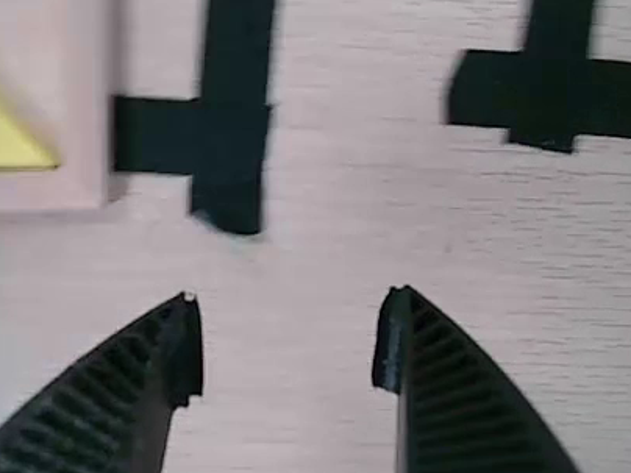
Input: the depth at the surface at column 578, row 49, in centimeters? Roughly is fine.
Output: Approximately 18 centimeters.
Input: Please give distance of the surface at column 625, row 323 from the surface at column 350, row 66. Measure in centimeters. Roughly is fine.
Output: About 10 centimeters.
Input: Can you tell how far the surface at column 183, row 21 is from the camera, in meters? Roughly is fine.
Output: It's roughly 0.17 meters from the lens.
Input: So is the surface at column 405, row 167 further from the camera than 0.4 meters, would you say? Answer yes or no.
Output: no
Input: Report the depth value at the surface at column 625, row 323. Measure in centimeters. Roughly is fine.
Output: Estimated at 19 centimeters.
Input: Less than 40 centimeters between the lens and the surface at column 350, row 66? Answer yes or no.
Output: yes
